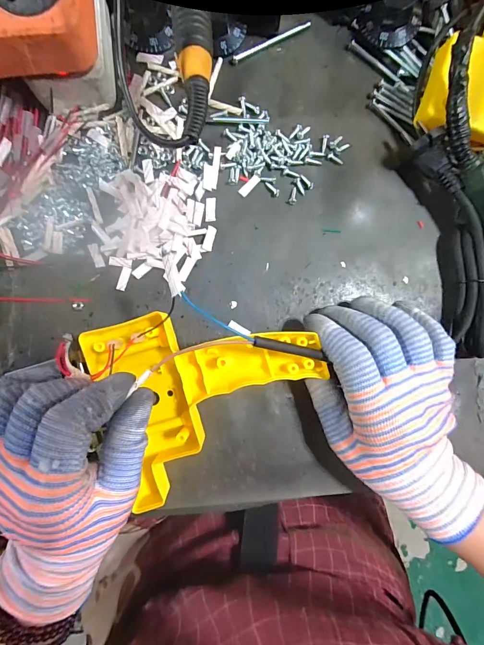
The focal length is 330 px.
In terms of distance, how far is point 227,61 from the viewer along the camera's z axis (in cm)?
26.8

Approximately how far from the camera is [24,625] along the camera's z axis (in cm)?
18.3

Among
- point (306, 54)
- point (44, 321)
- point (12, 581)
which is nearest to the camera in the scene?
point (12, 581)

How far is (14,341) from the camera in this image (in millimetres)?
246

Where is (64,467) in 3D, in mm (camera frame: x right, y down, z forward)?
(-81, 66, 152)

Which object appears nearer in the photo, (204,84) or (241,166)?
(204,84)

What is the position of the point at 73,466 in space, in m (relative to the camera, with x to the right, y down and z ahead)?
(-0.078, 0.067, 0.156)

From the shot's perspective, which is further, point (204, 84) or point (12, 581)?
point (12, 581)

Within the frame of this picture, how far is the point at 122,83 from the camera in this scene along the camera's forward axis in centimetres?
25.9

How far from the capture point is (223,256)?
259mm

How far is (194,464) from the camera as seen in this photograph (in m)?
0.252

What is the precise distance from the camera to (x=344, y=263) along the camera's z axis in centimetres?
26.6

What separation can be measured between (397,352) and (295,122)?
19.7 cm

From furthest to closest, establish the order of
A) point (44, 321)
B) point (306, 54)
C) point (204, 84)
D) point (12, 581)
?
point (306, 54) > point (44, 321) > point (12, 581) > point (204, 84)

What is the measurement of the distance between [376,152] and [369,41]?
3.54 inches

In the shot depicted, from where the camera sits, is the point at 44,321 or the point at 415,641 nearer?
the point at 415,641

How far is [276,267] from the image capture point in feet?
0.862

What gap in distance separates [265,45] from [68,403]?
302mm

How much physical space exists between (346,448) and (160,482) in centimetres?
13.0

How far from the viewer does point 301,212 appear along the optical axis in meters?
0.266

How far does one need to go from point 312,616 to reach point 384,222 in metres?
0.272

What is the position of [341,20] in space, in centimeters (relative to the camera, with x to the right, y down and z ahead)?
(8.2, -25.0, 27.7)

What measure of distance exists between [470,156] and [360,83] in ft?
0.352
